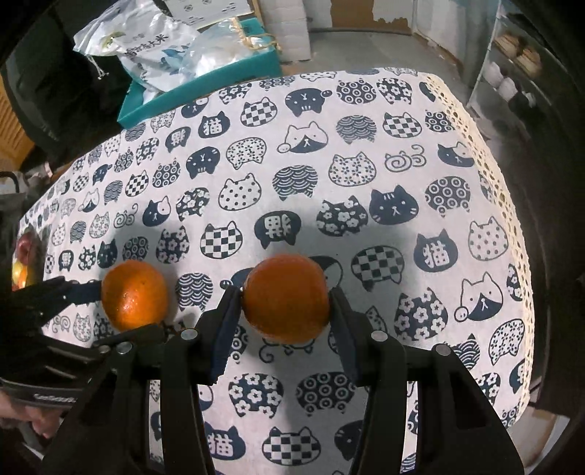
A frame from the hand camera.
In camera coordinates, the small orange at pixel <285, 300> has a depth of 4 inches.
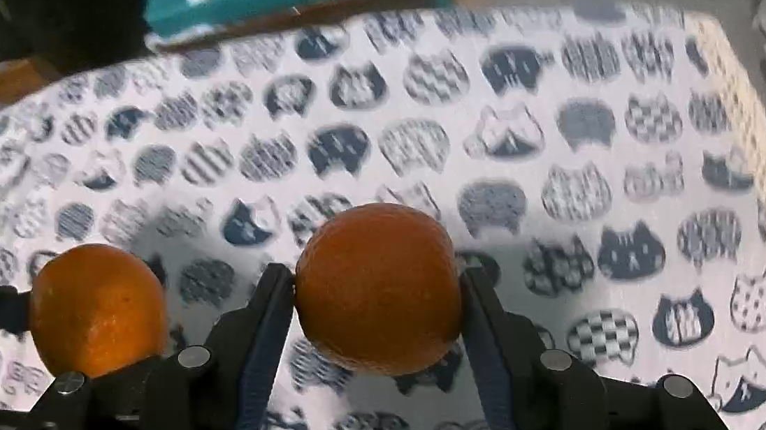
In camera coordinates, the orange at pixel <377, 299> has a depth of 4 inches.
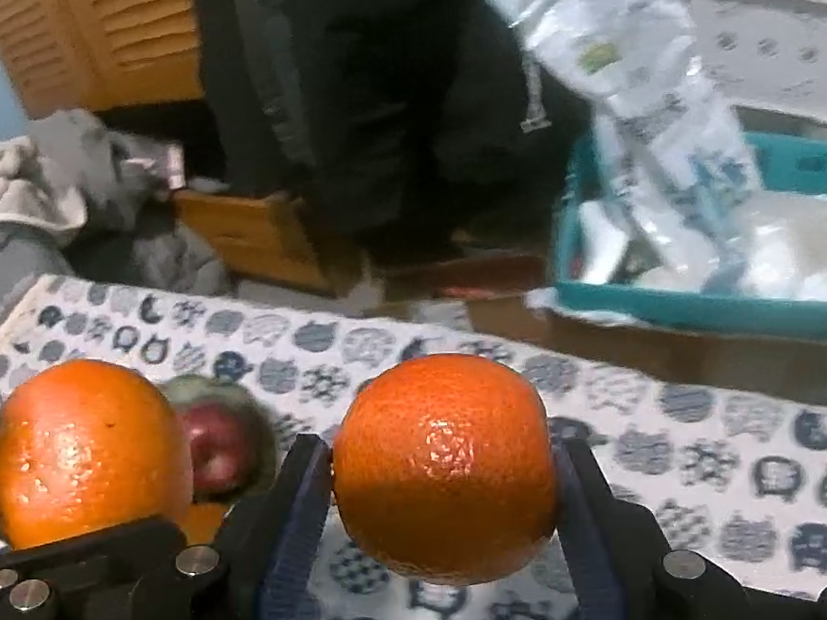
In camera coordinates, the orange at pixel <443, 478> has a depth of 4 inches.
